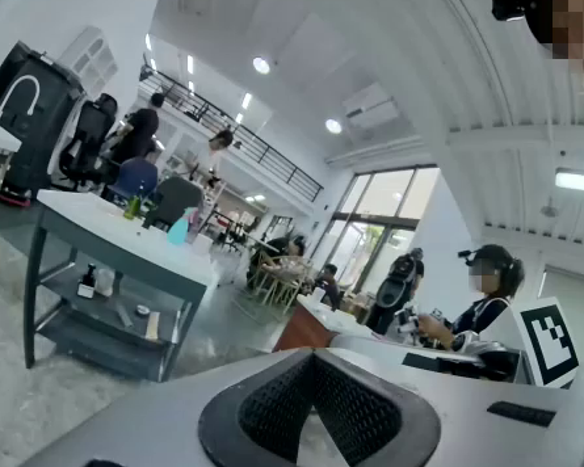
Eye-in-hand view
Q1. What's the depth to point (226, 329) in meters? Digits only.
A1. 1.37

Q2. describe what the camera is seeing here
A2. A tilted wide-angle view of a bright, high-ceilinged workspace with several people, tables, chairs and an upper railing, with dark gripper fingers at the bottom.

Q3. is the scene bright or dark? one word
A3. Bright

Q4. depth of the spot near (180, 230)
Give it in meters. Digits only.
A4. 0.87

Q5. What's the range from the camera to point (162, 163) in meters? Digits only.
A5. 5.23

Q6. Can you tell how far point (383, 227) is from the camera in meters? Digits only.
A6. 4.58

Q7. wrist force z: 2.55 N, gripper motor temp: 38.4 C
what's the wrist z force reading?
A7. The wrist z force reads 2.55 N.

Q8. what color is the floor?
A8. The floor is grey.

